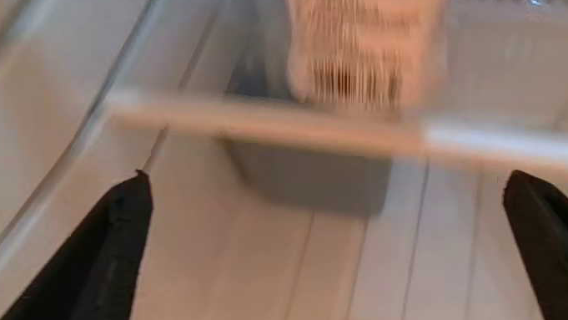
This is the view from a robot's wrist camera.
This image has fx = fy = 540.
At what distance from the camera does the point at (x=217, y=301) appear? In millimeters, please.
~299 millimeters
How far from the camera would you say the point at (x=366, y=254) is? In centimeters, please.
~30.1 centimeters
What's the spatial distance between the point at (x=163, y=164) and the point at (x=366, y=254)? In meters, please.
~0.128 meters
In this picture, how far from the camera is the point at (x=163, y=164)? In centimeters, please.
~23.4 centimeters
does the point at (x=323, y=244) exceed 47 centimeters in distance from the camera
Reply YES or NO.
NO
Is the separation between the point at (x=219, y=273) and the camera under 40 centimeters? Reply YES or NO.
YES
